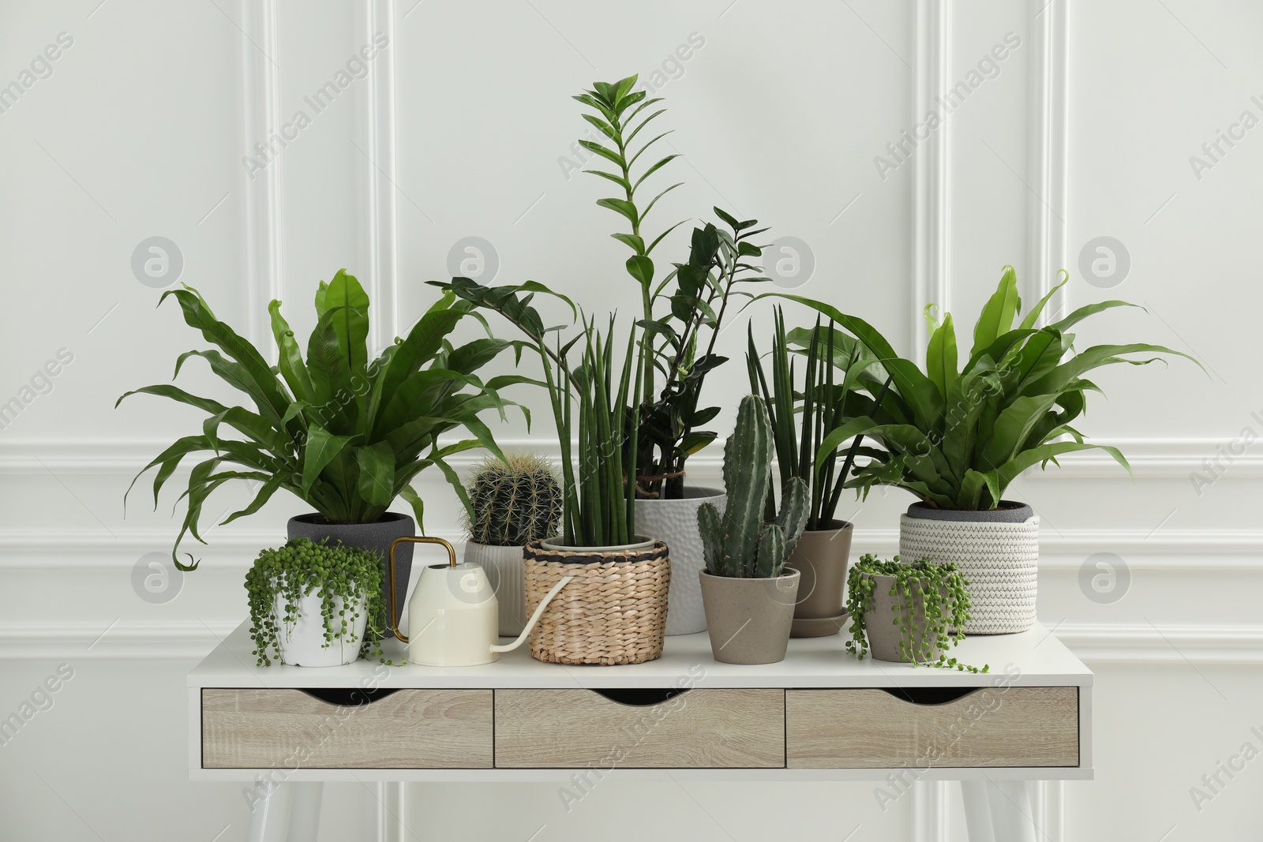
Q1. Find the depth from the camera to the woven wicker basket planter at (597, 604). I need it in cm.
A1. 157.1 cm.

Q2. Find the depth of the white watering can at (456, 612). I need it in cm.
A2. 158.1 cm.

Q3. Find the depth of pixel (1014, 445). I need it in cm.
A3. 165.9 cm.

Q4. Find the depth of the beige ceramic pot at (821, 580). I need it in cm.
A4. 171.7 cm.

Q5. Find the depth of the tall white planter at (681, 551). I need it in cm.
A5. 171.9 cm.

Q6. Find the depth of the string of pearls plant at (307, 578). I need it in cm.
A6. 154.9 cm.

